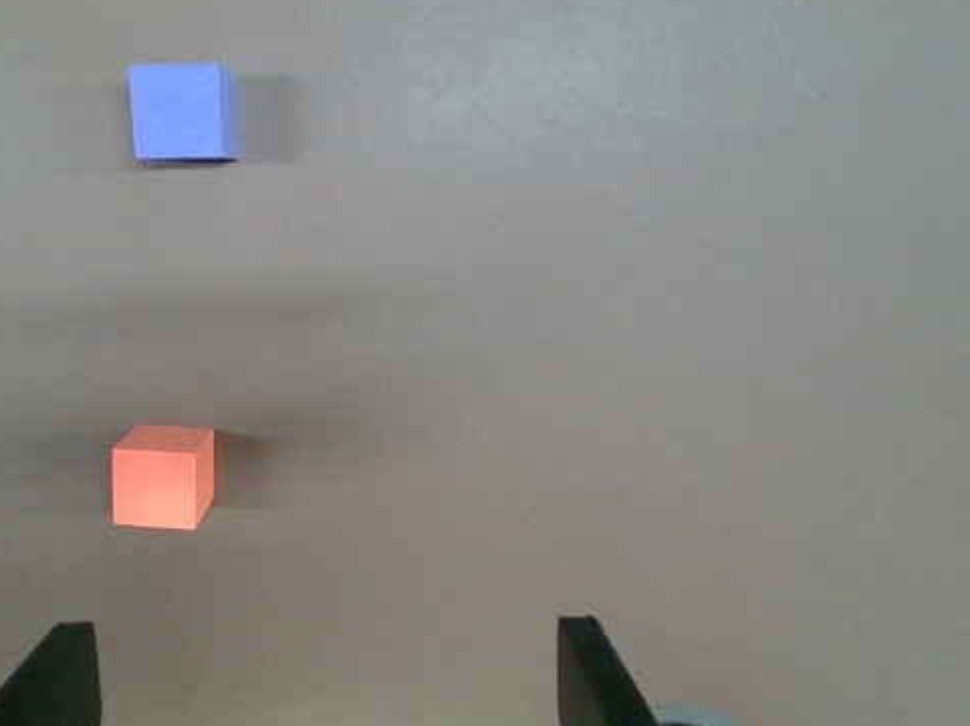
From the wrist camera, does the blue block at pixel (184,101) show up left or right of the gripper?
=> Left.
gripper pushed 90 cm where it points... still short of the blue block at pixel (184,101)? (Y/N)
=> N.
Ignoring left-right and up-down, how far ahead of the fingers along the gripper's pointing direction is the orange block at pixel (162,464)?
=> 405 mm.
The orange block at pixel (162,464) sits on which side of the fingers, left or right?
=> Left.
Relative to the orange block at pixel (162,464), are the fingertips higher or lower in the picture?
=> Lower.
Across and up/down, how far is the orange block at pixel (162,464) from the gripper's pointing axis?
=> Left by 145 mm, then down by 73 mm.
